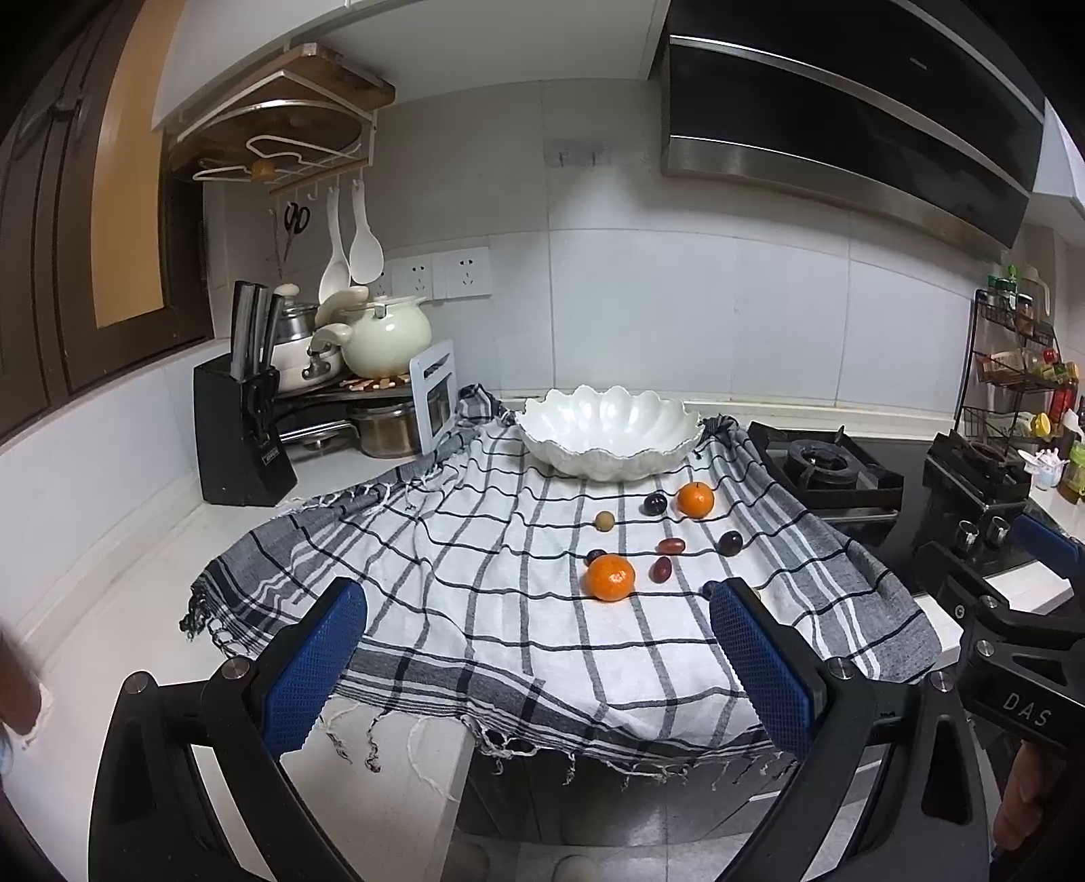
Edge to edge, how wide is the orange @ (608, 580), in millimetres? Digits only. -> 45
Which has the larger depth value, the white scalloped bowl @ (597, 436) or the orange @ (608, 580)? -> white scalloped bowl
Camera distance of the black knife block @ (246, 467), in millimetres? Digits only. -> 501
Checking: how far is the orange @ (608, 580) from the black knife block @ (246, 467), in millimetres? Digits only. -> 517
